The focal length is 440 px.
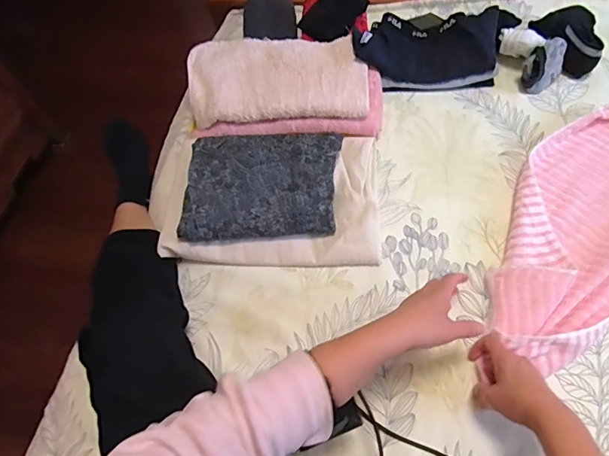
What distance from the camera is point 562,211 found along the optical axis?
64.0cm

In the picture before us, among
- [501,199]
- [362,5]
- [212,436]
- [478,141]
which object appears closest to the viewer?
[212,436]

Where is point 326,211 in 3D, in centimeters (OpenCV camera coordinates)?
(3.4, -2.4, 64.4)

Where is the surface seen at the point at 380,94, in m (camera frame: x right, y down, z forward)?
(0.137, -0.241, 0.778)

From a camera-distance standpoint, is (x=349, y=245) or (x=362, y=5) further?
(x=362, y=5)

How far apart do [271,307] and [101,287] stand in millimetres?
250

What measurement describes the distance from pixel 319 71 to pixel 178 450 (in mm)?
656

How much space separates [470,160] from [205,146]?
0.44 metres

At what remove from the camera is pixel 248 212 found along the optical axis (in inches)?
25.59

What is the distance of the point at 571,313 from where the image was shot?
21.82 inches

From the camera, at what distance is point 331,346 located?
430 millimetres

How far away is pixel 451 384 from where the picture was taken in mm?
550

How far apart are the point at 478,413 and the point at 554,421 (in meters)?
0.14

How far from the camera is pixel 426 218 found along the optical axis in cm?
67.7

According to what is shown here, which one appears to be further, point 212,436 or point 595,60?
point 595,60

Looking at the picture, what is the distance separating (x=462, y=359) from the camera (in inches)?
22.20

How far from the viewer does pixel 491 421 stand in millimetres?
525

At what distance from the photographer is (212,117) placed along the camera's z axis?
780 millimetres

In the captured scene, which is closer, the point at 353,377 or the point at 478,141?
the point at 353,377

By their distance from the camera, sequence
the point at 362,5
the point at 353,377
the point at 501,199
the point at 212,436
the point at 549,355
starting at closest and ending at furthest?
the point at 212,436, the point at 353,377, the point at 549,355, the point at 501,199, the point at 362,5

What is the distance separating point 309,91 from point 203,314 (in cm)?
42.2

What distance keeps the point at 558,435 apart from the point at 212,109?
680 mm

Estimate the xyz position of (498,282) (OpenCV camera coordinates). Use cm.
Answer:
(27.0, 7.6, 58.8)
